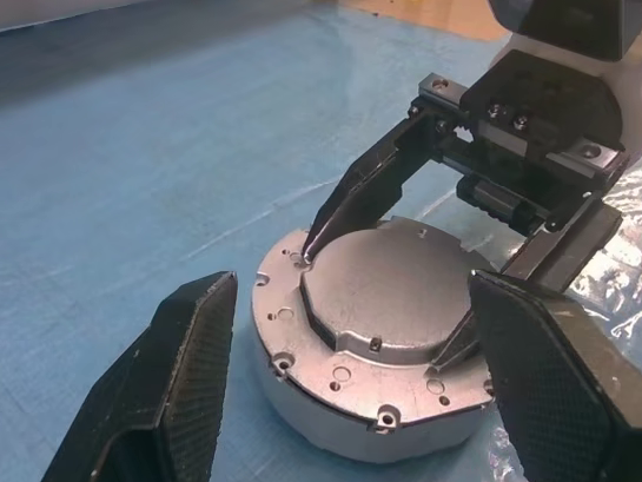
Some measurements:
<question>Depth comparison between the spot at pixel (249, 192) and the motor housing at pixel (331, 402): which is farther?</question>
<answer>the spot at pixel (249, 192)</answer>
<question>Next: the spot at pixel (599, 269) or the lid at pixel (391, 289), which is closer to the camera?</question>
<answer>the lid at pixel (391, 289)</answer>
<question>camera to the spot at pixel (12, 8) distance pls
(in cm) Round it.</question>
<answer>50 cm</answer>
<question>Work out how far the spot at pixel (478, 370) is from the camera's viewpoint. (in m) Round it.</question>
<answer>0.14 m</answer>
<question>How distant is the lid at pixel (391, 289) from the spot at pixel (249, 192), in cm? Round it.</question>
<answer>15 cm</answer>
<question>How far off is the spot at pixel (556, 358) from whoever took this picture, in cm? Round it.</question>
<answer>7 cm</answer>
